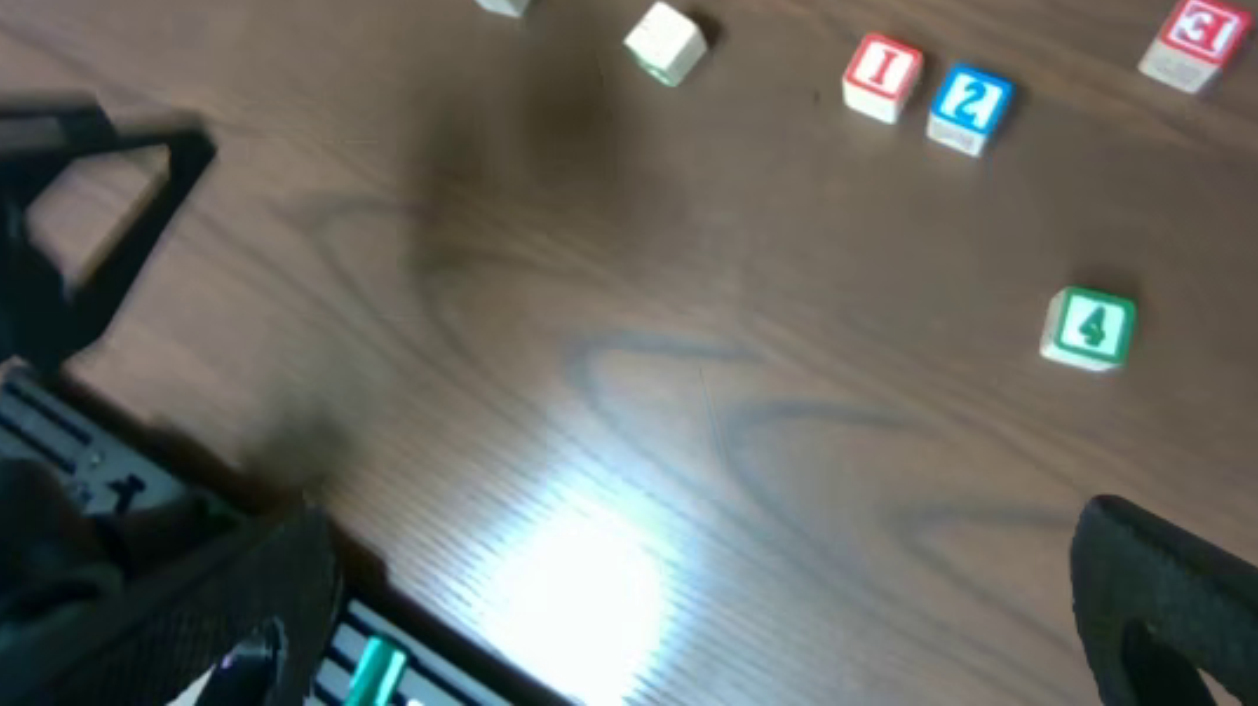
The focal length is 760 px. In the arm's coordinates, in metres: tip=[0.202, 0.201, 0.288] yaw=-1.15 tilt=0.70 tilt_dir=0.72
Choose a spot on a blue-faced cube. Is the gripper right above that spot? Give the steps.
Blue-faced cube: pixel (975, 94)
Going straight down, the gripper lands at: (839, 488)
Error right in the picture ≈ 0.074 m
Error up in the picture ≈ 0.188 m
Picture right, in the arm's axes = (cos(yaw), sin(yaw)) = (cos(-1.15), sin(-1.15)) = (0.408, -0.913)
Picture up, in the arm's axes = (-sin(yaw), cos(yaw)) = (0.913, 0.408)
Move = error right × picture right + error up × picture up = 0.074 × (0.408, -0.913) + 0.188 × (0.913, 0.408) = (0.202, 0.009) m
Target = tip + move = (0.202, 0.201) + (0.202, 0.009) = (0.404, 0.210) m
Distance to move = √(0.202² + 0.009²) = 0.202 m
Lined up (within 0.02 m)? 0.202 ≥ 0.02, so no
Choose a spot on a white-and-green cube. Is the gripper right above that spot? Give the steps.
White-and-green cube: pixel (1090, 317)
Going straight down, the gripper lands at: (839, 488)
Error right in the picture ≈ 0.115 m
Error up in the picture ≈ 0.076 m
Picture right, in the arm's axes = (cos(yaw), sin(yaw)) = (cos(-1.15), sin(-1.15)) = (0.408, -0.913)
Picture up, in the arm's axes = (-sin(yaw), cos(yaw)) = (0.913, 0.408)
Move = error right × picture right + error up × picture up = 0.115 × (0.408, -0.913) + 0.076 × (0.913, 0.408) = (0.116, -0.074) m
Target = tip + move = (0.202, 0.201) + (0.116, -0.074) = (0.318, 0.127) m
Distance to move = √(0.116² + (-0.074)²) = 0.138 m
Lined up (within 0.02 m)? 0.138 ≥ 0.02, so no
